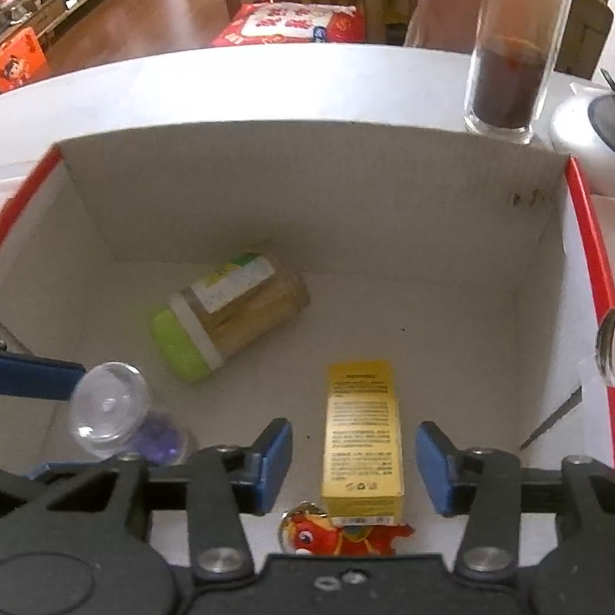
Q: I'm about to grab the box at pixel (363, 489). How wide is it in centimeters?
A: 3.1 cm
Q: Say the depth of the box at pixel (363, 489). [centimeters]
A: 16.3 cm
